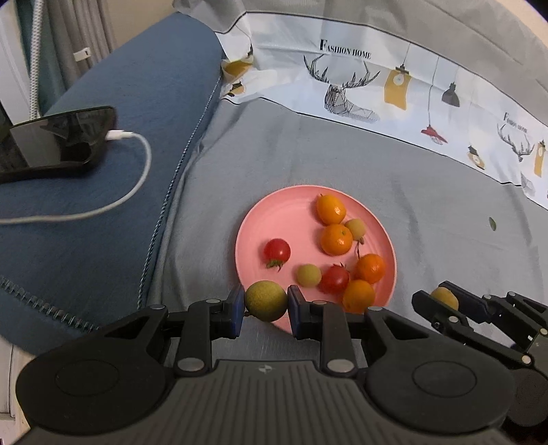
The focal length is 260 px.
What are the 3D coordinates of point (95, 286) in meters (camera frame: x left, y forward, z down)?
(0.133, 0.161, 0.044)

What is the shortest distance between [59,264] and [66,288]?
0.018 meters

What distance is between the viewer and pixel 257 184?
35.0 cm

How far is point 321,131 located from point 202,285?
0.333m

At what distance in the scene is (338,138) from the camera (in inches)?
16.77

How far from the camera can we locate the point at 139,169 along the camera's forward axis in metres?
0.204

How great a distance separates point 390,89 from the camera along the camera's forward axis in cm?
49.4

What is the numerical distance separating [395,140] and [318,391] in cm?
51.0

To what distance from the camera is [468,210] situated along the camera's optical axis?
37.4 cm

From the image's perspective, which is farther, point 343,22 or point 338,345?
point 343,22

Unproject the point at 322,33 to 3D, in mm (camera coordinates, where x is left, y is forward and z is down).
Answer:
(-122, 433, -437)

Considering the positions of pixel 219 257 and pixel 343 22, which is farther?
pixel 343 22

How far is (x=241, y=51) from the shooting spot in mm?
411

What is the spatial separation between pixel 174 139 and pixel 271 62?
0.367 m

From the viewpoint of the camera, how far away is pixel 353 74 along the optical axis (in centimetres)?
47.8

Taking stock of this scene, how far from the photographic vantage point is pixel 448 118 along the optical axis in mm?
487

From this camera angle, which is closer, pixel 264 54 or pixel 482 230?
pixel 482 230

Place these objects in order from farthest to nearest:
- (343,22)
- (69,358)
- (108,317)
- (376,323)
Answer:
(343,22) → (108,317) → (376,323) → (69,358)

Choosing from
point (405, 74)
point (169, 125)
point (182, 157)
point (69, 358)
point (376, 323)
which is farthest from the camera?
point (405, 74)

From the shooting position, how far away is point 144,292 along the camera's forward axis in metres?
0.235

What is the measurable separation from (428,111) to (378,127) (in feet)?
0.655

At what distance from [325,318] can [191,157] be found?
333 mm

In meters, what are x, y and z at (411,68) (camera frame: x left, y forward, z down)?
(-0.344, 0.448, -0.384)
